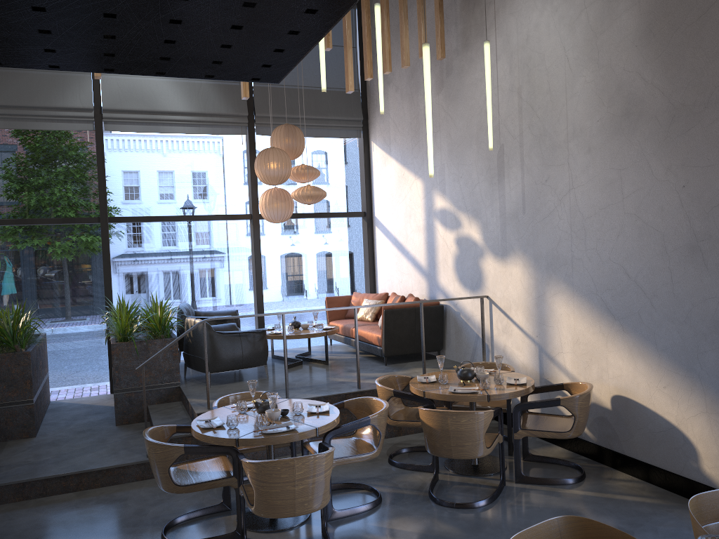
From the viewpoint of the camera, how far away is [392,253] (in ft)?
30.3

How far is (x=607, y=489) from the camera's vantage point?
192 inches

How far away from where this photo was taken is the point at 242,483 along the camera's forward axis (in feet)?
13.6

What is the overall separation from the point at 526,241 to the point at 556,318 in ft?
2.79

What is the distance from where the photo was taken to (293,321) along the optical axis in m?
8.18

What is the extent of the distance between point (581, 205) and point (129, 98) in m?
6.14

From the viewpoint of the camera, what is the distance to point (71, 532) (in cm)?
455

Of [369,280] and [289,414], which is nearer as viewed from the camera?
[289,414]

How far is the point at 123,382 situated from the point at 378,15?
4.62 metres

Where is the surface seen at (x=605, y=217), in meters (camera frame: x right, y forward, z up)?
(2.09, 5.28, 0.44)

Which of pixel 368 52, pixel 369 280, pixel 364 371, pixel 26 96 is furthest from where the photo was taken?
pixel 369 280

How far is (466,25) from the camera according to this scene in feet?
23.2

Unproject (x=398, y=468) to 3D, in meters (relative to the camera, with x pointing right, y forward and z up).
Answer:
(0.35, 5.57, -1.78)

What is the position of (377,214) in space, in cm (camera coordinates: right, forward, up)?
(28, 968, 86)

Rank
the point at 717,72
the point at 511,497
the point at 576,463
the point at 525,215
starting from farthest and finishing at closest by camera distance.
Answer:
the point at 525,215
the point at 576,463
the point at 511,497
the point at 717,72

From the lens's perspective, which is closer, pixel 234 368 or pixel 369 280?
pixel 234 368

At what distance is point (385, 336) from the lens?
24.7 feet

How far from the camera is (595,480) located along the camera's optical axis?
5.08 metres

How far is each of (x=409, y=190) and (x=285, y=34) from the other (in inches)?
304

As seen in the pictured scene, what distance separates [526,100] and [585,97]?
830mm

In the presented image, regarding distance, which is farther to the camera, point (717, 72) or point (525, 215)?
point (525, 215)

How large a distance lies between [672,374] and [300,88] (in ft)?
22.0

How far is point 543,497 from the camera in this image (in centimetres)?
479
